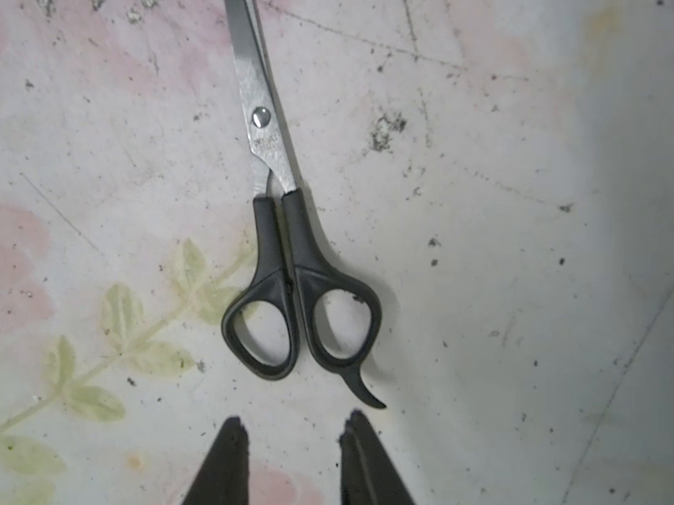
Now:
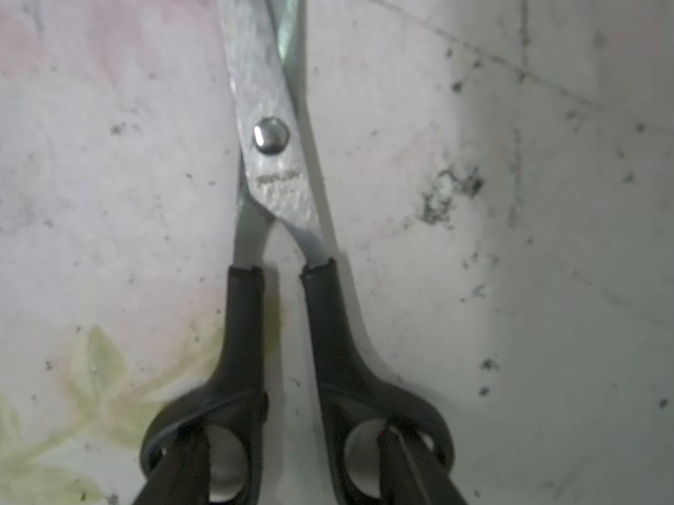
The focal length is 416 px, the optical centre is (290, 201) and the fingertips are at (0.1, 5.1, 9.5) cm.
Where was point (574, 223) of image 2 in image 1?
[467, 140]
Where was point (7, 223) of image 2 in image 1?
[138, 179]
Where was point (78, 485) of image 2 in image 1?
[179, 355]
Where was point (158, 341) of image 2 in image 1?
[225, 245]
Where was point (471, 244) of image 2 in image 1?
[406, 161]
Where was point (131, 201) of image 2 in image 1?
[205, 157]
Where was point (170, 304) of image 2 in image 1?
[230, 220]
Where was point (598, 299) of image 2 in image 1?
[495, 189]
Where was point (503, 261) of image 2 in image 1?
[428, 170]
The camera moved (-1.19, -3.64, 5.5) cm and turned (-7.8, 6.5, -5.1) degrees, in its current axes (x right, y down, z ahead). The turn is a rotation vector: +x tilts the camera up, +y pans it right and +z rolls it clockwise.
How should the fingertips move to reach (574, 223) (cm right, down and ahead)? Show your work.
In image 1: (467, 140)
Lens distortion: small
With the camera's turn undone = (467, 140) rotated by (7.8, -6.5, 5.1) degrees = (425, 98)
Disparity in x = 425 − 574 = -149 px
Pixels from centre = 425 − 290 = 135 px
Depth = (focal length × move right − pixels from centre × move ahead) ÷ disparity = (416 × (-1.19) − 135 × 5.5) ÷ (-149) = (-495.04 − 742.5) ÷ (-149) = -1237.54 ÷ (-149) = 8.3 cm
Right of the camera = (x − centre x) × depth ÷ focal length = (574 − 290) × 8.3 ÷ 416 = 5.7 cm
Down from the camera = (y − centre y) × depth ÷ focal length = (223 − 201) × 8.3 ÷ 416 = 0.4 cm
From the fingertips = (right, down, depth) − fingertips = (5.7, 0.4, 8.3) − (0.1, 5.1, 9.5) = (5.6, -4.7, -1.2) cm
If I closed now, would that point be between the fingertips? no
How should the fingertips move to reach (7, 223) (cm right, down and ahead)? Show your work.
In image 1: (138, 179)
Lens distortion: small
With the camera's turn undone = (138, 179) rotated by (7.8, -6.5, 5.1) degrees = (84, 102)
Disparity in y = 102 − 223 = -121 px
Pixels from centre = 102 − 201 = -99 px
Depth = (focal length × move down − pixels from centre × move ahead) ÷ disparity = (416 × (-3.64) − (-99) × 5.5) ÷ (-121) = (-1514.24 − (-544.5)) ÷ (-121) = -969.74 ÷ (-121) = 8.0 cm
Right of the camera = (x − centre x) × depth ÷ focal length = (7 − 290) × 8.0 ÷ 416 = -5.4 cm
Down from the camera = (y − centre y) × depth ÷ focal length = (223 − 201) × 8.0 ÷ 416 = 0.4 cm
From the fingertips = (right, down, depth) − fingertips = (-5.4, 0.4, 8.0) − (0.1, 5.1, 9.5) = (-5.5, -4.7, -1.5) cm
If I closed now, would that point be between the fingertips? no
